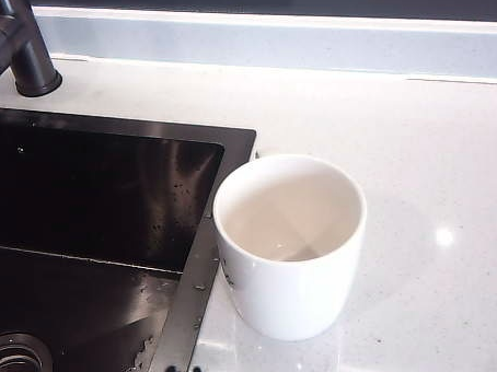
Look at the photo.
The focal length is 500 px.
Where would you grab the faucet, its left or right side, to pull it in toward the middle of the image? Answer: right
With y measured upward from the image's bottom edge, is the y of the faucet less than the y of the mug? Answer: no
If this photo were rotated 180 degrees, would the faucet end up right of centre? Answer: yes
